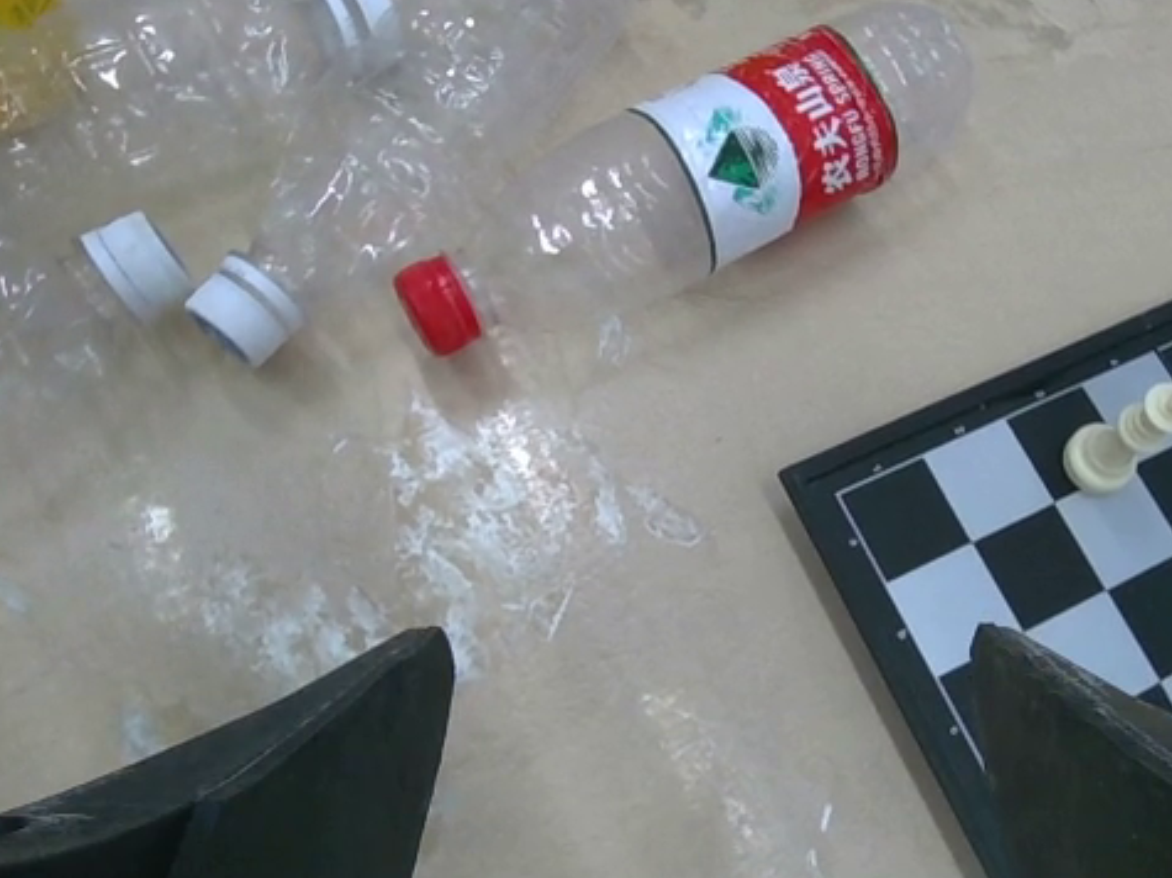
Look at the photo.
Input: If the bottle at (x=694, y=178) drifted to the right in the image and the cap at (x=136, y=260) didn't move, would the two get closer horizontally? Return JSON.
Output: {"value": "no"}
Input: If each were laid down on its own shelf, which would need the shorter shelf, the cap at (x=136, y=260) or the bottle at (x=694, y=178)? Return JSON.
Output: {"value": "the cap"}
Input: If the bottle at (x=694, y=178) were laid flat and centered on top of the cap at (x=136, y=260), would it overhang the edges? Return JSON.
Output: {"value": "yes"}
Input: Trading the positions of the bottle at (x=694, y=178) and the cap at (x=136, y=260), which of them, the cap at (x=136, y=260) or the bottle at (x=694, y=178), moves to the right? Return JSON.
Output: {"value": "the cap"}
